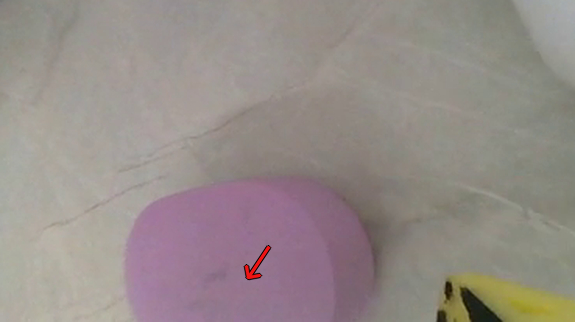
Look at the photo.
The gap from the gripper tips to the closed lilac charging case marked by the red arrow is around 0.034 metres.
